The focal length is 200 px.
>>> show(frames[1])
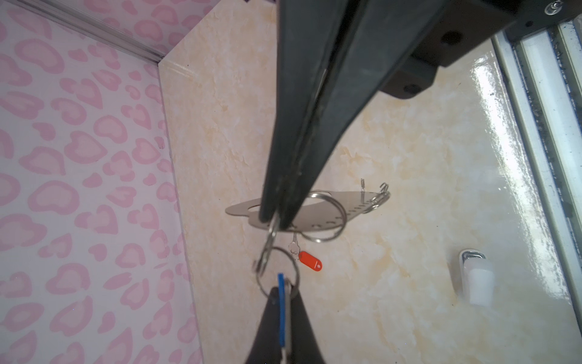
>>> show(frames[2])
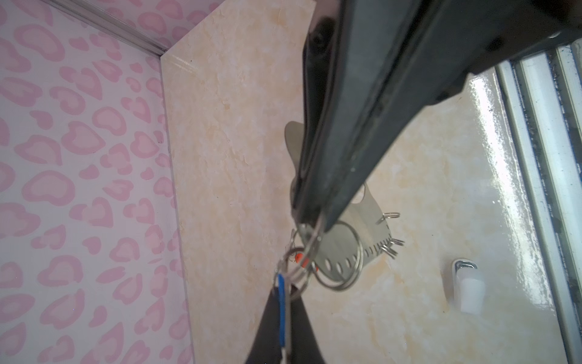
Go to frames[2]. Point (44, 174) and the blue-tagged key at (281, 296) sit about 23.2in from each other.
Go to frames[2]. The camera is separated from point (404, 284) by 12.5in.
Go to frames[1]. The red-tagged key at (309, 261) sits 15.4in from the camera.
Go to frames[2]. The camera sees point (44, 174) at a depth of 16.3in.
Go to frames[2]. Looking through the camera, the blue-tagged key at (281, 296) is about 3.3in away.
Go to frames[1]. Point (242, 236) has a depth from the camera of 18.9in.
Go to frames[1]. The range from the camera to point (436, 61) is 3.5in.
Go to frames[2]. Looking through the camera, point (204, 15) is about 23.2in away.
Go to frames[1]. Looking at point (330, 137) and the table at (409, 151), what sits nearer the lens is point (330, 137).
